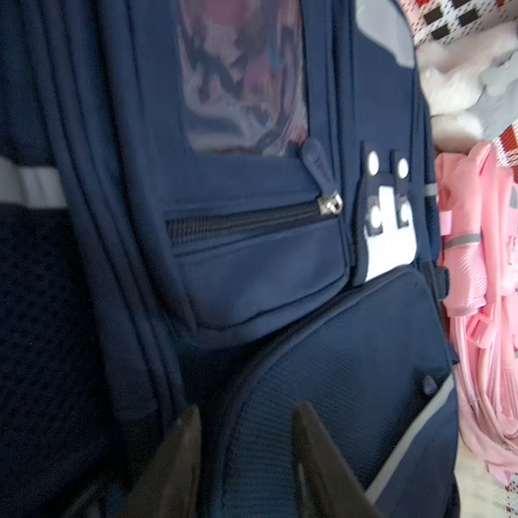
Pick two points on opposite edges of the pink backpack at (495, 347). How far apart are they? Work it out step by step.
Real size ≈ 42.1 cm
Opposite edges: (469, 154), (512, 473)
Size in the image = √((512 − 469)² + (473 − 154)²) = 322 px
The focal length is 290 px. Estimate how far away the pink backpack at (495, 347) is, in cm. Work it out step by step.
Distance = focal length × real size / size in the image = 290 × 42.1 / 322 = 37.9 cm
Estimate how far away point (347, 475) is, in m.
0.066
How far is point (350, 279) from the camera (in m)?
0.168
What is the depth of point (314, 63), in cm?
15.5
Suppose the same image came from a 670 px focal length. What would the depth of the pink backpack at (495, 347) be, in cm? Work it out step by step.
Distance = focal length × real size / size in the image = 670 × 42.1 / 322 = 87.6 cm
